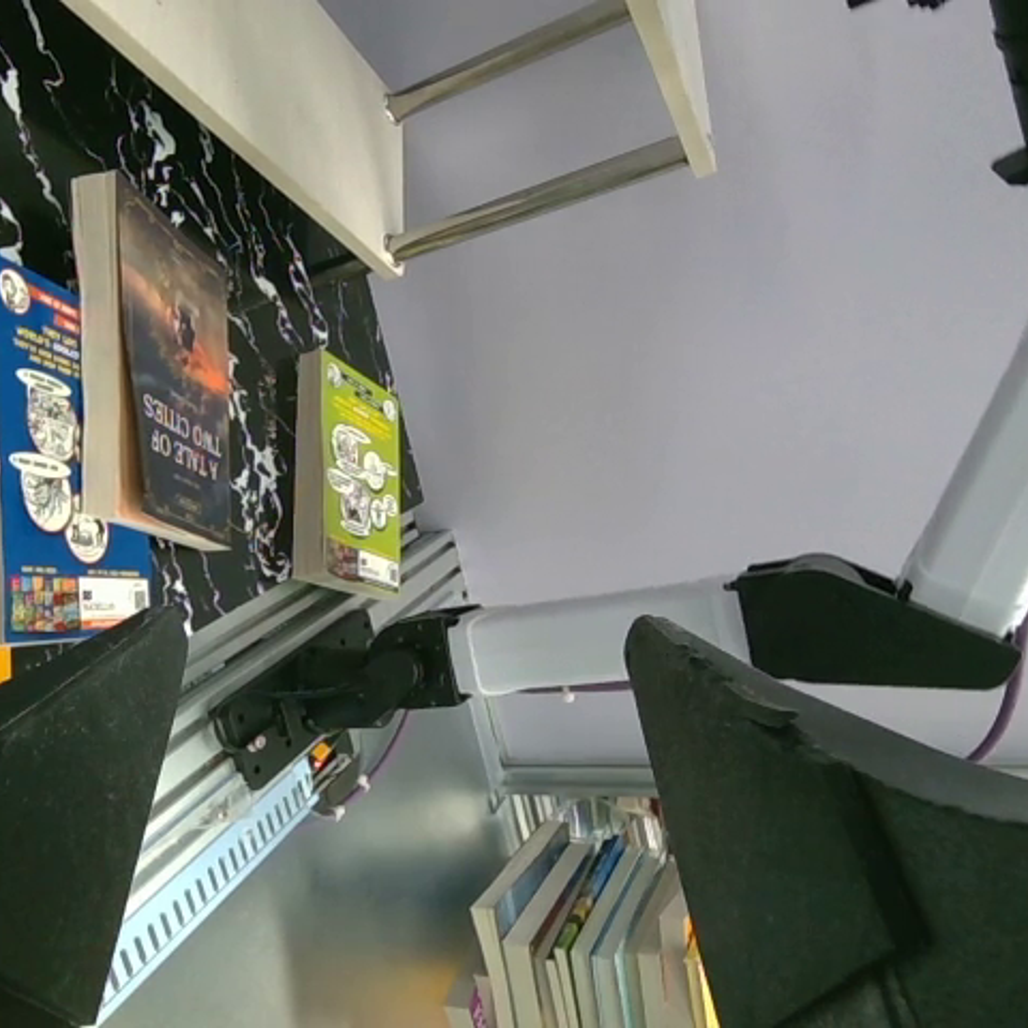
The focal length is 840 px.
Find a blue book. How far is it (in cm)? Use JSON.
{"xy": [43, 572], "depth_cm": 42.1}
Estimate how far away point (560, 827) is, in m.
0.962
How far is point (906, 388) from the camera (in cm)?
70.3
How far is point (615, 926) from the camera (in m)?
0.787
